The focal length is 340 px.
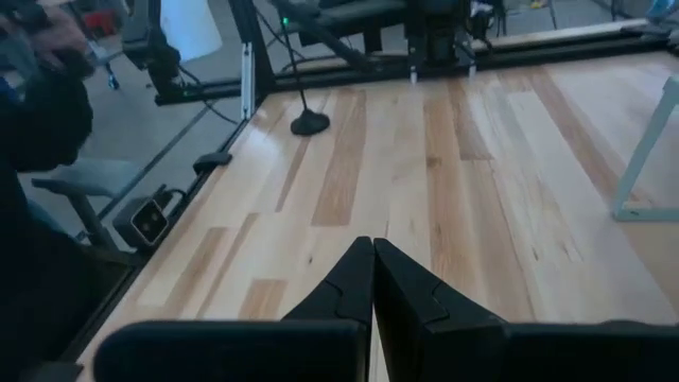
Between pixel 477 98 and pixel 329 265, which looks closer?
pixel 329 265

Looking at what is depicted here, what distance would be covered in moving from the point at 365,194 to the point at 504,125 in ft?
0.755

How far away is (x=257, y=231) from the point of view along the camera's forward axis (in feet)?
1.299

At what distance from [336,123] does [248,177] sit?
6.83 inches

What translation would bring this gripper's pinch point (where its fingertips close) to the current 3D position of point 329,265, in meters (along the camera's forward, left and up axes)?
(0.231, 0.021, -0.053)

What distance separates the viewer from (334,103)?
62.7 centimetres

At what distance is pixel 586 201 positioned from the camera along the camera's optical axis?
0.347 meters

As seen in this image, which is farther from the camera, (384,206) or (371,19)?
(371,19)

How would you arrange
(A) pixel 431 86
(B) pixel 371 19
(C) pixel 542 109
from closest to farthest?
(C) pixel 542 109
(A) pixel 431 86
(B) pixel 371 19

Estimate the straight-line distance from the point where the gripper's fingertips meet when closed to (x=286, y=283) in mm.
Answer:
242

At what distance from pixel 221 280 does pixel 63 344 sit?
152 mm

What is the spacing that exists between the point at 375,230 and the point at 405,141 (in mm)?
177

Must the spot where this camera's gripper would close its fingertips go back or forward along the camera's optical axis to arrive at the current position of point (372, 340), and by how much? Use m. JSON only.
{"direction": "forward", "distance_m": 0.164}

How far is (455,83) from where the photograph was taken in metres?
0.607

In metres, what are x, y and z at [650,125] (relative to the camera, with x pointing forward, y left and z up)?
(0.268, -0.244, 0.053)

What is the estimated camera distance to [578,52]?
1.948 ft

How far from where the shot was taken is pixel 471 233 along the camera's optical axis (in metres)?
0.340

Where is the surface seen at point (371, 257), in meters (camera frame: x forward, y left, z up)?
(0.088, -0.008, -0.016)

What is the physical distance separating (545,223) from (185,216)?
413mm

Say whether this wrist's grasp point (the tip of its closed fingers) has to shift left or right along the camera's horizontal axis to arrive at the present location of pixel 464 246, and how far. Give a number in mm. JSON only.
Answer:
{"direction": "right", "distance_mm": 109}

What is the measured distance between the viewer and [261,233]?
392mm

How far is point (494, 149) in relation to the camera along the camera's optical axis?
1.448ft

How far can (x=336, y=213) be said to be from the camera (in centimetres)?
39.8

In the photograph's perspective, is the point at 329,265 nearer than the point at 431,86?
Yes

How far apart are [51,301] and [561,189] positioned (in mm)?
556

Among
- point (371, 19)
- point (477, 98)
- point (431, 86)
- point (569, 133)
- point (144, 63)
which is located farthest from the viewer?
point (371, 19)

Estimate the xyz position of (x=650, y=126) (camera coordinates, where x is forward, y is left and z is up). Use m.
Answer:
(0.268, -0.244, 0.052)
